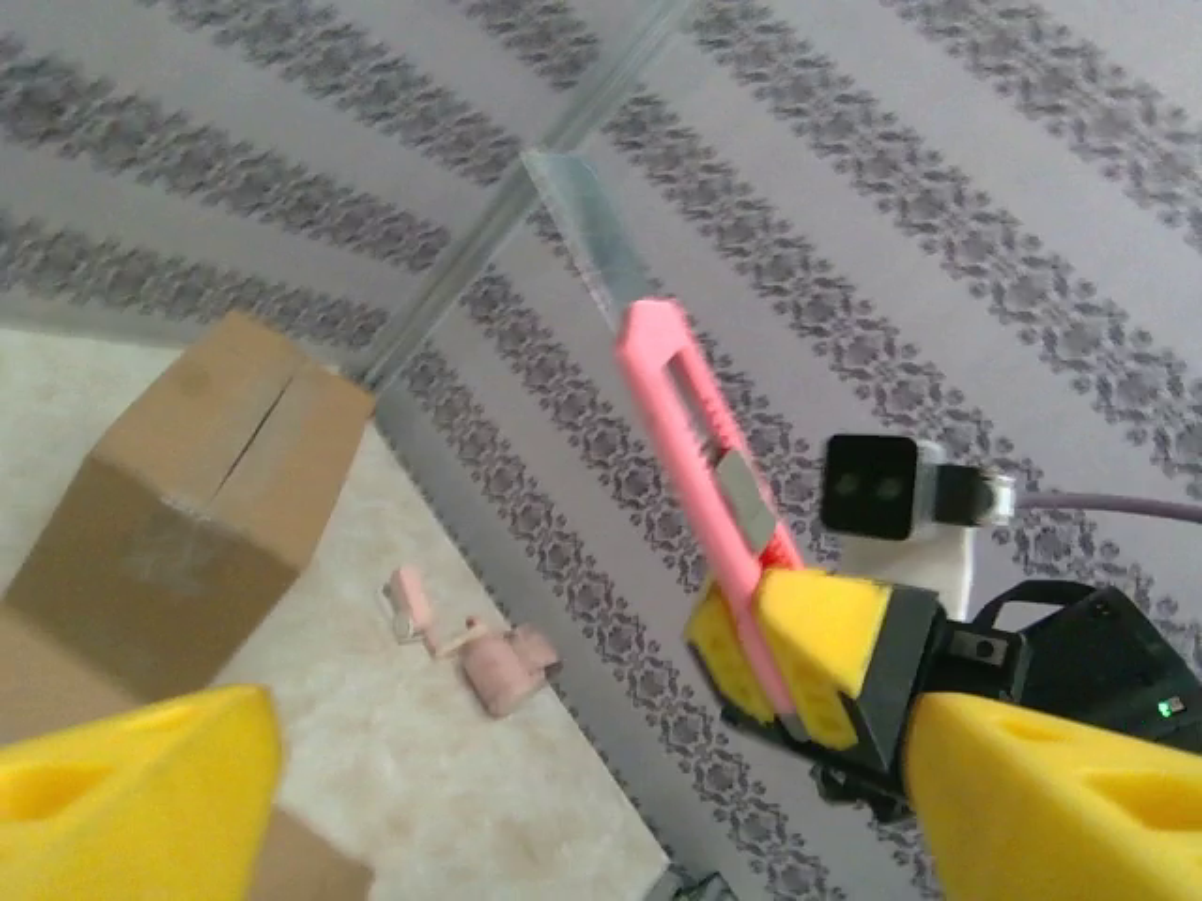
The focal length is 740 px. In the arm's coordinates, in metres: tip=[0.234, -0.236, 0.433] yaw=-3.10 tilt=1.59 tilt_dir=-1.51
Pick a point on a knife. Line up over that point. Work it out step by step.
Knife: pixel (705, 451)
Spot straight below the gripper: below the picture
Gap right in the picture ≈ 0.031 m
Gap up in the picture ≈ 0.115 m
Picture right, in the arm's axes = (cos(yaw), sin(yaw)) = (cos(-3.10), sin(-3.10)) = (-0.999, -0.042)
Picture up, in the arm's axes = (-sin(yaw), cos(yaw)) = (0.042, -0.999)
Move = gap right · picture right + gap up · picture up = 0.031 · (-0.999, -0.042) + 0.115 · (0.042, -0.999) = (-0.026, -0.116) m
Target = tip + move = (0.234, -0.236) + (-0.026, -0.116) = (0.208, -0.352) m
Distance to move = √((-0.026)² + (-0.116)²) = 0.119 m
Already lined up (within 0.02 m)? 0.119 ≥ 0.02, so no
